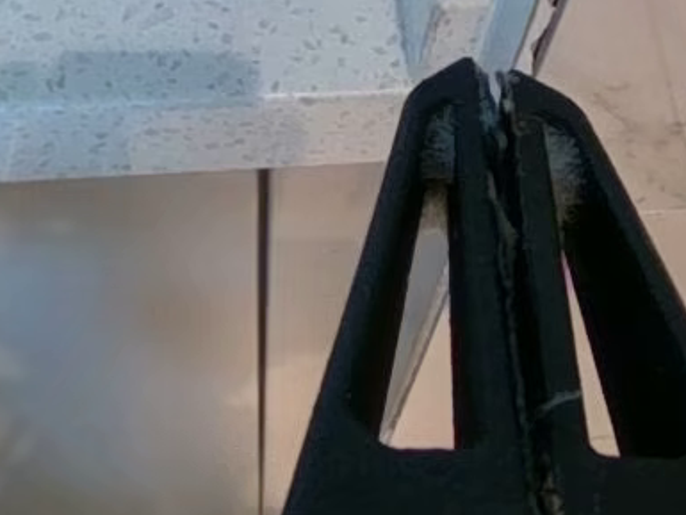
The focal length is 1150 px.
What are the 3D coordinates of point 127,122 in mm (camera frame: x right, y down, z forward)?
(-56, -36, 306)

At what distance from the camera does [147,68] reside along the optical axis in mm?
306

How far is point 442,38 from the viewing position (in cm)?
28.8

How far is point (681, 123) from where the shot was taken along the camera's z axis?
0.30 meters

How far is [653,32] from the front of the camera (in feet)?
0.84

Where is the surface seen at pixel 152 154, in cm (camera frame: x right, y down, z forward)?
(-5.1, -2.8, 31.4)

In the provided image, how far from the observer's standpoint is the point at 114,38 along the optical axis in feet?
1.01

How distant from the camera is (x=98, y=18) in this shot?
1.020ft

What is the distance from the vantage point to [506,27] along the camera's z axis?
0.885 ft

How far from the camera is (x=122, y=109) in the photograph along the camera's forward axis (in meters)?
0.30

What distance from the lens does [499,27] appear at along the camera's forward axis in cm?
27.3
